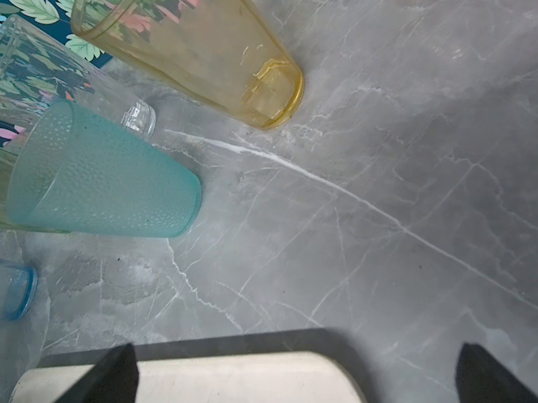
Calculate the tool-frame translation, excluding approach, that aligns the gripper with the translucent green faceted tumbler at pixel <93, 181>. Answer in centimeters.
12.3 cm left, 2.0 cm down
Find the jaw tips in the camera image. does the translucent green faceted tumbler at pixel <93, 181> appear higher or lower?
higher
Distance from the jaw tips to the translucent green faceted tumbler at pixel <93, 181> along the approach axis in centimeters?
~13.1 cm
